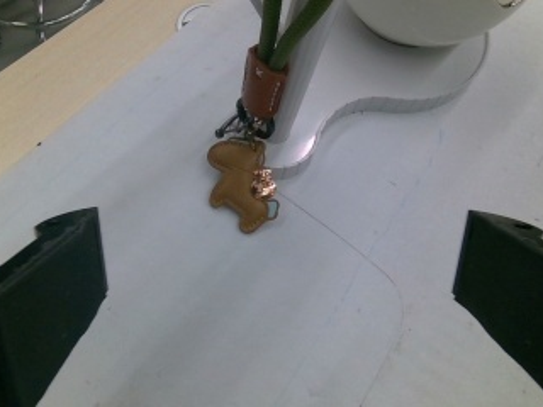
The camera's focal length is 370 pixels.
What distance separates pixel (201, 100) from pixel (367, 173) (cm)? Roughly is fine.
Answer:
12 cm.
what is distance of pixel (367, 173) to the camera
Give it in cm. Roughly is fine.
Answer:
25 cm.
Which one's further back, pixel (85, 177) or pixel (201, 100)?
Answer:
Pixel (201, 100).
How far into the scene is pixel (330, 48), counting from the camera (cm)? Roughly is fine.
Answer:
27 cm.
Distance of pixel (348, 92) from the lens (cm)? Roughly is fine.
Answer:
26 cm.
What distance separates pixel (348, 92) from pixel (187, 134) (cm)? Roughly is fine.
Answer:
11 cm.
